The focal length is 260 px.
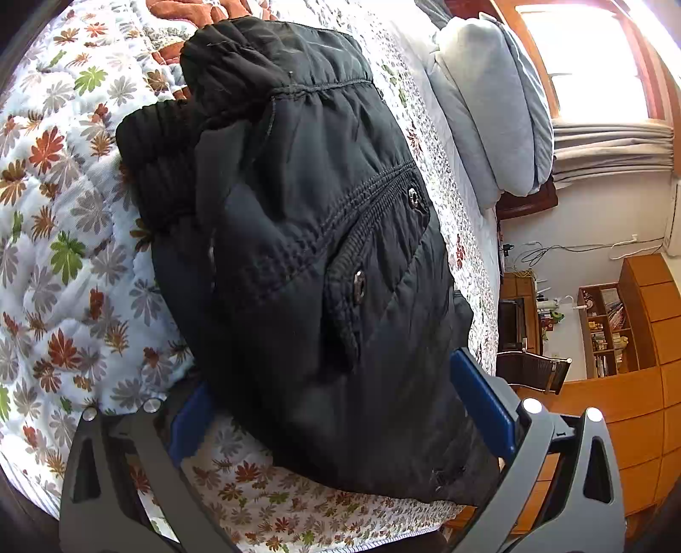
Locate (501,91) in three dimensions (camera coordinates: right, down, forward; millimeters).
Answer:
(541, -640, 585)

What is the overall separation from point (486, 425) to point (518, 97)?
1.049 m

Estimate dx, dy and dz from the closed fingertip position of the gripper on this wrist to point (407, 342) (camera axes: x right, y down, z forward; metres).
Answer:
(0.041, 0.004, 0.024)

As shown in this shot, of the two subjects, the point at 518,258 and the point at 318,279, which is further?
the point at 518,258

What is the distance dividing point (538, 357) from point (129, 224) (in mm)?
1707

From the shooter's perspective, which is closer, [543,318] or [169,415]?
[169,415]

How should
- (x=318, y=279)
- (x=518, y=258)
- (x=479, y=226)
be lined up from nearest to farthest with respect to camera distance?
(x=318, y=279)
(x=479, y=226)
(x=518, y=258)

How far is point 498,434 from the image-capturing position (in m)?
0.066

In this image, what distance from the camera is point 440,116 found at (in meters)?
0.709

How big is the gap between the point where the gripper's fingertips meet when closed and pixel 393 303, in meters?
0.035

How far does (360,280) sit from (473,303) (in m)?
0.604

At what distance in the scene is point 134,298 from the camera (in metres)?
0.069

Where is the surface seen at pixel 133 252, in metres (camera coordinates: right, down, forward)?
(-0.072, -0.009, 0.068)

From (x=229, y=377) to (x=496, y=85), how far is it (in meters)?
1.014

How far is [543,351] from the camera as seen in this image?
2.179m

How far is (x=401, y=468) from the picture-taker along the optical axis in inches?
6.48

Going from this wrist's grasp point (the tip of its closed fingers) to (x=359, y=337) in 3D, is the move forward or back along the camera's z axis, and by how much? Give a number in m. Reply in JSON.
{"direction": "back", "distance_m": 0.030}

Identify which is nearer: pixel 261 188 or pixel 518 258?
pixel 261 188

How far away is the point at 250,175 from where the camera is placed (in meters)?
0.067

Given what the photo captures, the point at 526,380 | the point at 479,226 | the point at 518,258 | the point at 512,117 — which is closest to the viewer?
the point at 512,117

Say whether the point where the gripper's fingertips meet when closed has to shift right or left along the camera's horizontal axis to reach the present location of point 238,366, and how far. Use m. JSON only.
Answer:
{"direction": "left", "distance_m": 0.035}

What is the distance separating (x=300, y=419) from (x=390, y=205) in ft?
0.359

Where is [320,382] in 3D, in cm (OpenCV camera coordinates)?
(-0.8, 3.7, 9.0)

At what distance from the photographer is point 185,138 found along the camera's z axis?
67 mm

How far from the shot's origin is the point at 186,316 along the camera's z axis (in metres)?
0.076

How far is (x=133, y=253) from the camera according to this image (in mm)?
68

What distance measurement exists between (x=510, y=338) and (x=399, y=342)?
6.291 feet
